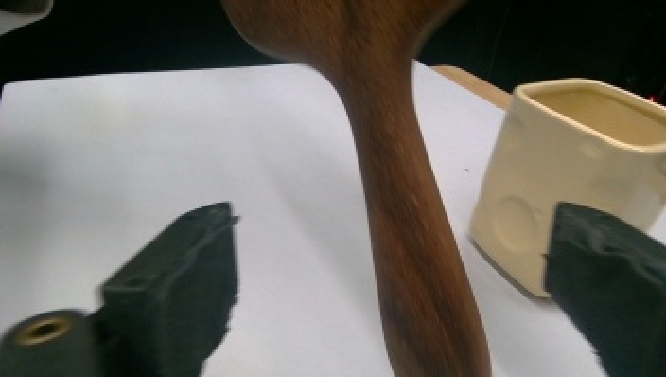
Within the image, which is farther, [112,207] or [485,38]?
[485,38]

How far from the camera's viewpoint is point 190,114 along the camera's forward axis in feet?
1.33

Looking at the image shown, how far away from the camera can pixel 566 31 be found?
1336mm

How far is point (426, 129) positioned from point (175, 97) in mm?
262

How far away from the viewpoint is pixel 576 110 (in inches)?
10.00

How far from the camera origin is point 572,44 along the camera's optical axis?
1.36m

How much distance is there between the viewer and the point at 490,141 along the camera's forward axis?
41.5cm

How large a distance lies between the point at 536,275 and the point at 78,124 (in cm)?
38.5

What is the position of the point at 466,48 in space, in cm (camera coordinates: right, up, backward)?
(44.1, 46.1, -134.0)

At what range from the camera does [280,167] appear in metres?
0.34

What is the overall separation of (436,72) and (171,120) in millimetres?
363

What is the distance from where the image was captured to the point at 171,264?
0.07 m

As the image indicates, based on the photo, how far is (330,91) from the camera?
48.1cm

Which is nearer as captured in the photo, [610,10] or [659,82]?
[610,10]

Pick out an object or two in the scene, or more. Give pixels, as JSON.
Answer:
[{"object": "handle", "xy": [411, 237]}]

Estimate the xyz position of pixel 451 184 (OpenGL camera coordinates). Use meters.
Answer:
(0.100, 0.003, -0.342)

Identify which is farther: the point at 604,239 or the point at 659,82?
the point at 659,82
